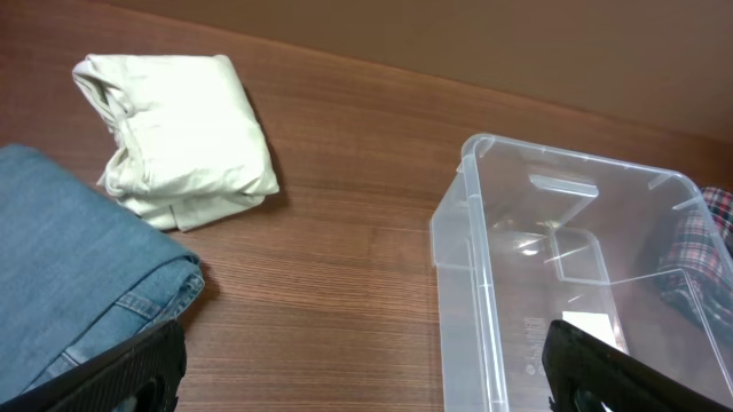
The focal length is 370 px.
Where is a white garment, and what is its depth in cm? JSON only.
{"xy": [189, 175], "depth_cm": 34.3}
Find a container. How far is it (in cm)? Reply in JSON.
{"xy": [576, 236], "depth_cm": 49.1}
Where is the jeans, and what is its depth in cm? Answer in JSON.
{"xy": [100, 278], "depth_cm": 30.1}
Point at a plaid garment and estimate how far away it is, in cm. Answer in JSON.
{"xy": [693, 256], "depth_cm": 36.8}
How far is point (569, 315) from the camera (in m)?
0.44
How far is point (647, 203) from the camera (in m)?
0.41
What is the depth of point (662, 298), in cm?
39.3
